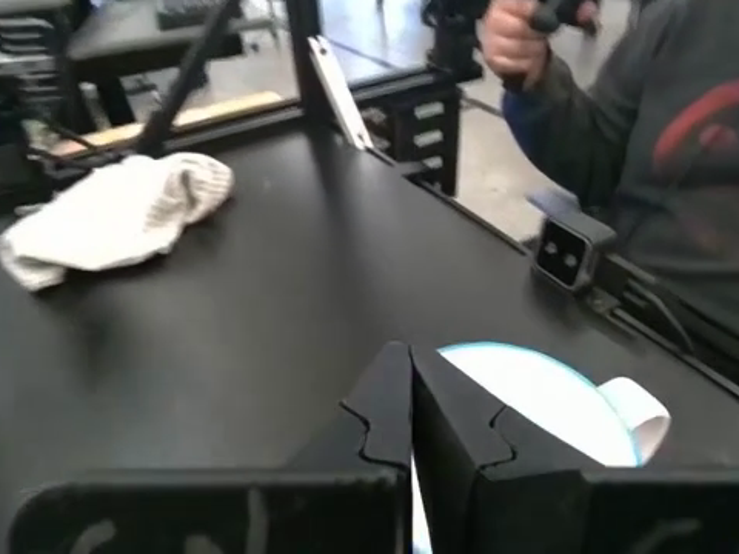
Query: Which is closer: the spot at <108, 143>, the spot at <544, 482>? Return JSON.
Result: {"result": "spot at <544, 482>"}
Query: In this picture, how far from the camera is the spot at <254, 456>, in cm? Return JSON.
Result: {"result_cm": 27.7}
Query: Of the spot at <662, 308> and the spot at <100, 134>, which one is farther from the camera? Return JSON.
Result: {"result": "spot at <100, 134>"}
